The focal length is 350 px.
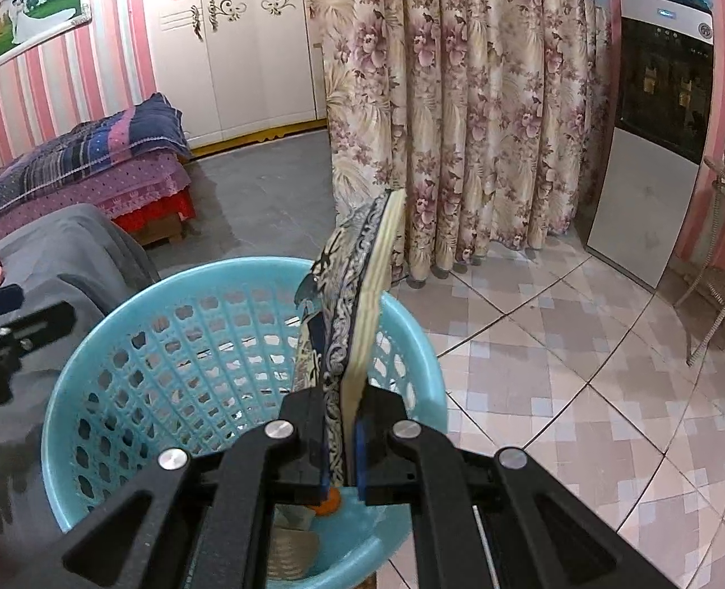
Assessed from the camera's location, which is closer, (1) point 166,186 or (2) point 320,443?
(2) point 320,443

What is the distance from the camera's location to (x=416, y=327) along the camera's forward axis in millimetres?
198

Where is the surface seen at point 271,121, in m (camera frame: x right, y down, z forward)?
(-0.701, -1.346, 2.392)

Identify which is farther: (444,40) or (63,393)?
(444,40)

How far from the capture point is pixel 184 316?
0.26 meters

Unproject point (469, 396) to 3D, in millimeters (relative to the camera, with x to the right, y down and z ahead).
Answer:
(239, 227, 718)

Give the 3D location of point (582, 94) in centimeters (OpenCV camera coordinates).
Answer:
(68.6, -58.7, 75.8)

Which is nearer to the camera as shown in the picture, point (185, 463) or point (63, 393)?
point (185, 463)

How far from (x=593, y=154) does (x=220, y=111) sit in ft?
7.85

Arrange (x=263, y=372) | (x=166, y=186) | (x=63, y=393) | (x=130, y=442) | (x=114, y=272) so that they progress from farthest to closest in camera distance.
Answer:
1. (x=166, y=186)
2. (x=114, y=272)
3. (x=263, y=372)
4. (x=130, y=442)
5. (x=63, y=393)

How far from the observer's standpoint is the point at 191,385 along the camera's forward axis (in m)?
0.29

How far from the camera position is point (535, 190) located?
922 millimetres

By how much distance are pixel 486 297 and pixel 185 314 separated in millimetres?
866

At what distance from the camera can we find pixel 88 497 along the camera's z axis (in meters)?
0.14

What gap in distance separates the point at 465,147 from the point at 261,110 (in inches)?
83.93

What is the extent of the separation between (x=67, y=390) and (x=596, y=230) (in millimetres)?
1422

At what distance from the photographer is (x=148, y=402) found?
241mm

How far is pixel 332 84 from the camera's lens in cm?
61.8

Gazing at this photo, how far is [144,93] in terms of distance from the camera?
214.6 cm

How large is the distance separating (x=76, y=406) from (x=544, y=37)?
1.11 meters

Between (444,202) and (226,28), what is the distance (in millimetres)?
2229

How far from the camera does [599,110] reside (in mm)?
988

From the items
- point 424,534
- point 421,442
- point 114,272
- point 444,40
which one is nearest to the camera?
point 424,534
